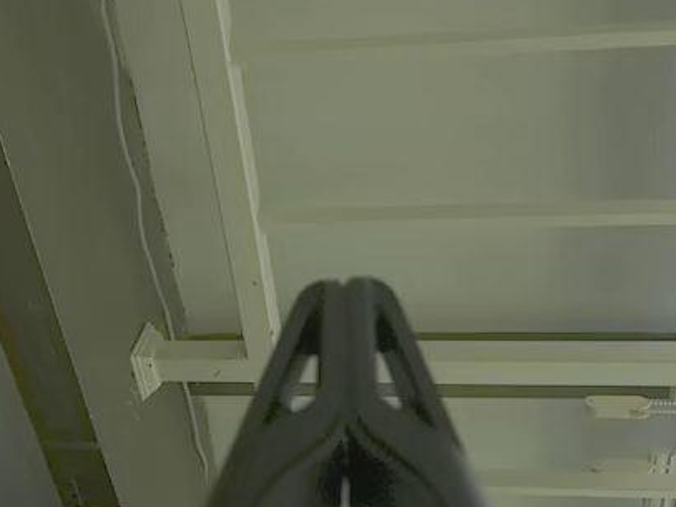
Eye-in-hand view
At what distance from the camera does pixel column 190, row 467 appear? 121.8 cm
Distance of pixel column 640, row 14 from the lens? 96.5 cm
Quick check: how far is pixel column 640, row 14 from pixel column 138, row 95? 63.5 cm
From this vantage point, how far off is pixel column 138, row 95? 107.4 cm
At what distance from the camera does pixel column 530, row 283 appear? 109.4 cm
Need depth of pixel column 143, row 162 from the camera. 108.8 cm
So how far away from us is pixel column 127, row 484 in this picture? 98.6 cm
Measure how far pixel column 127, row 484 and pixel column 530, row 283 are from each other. 58.2 cm
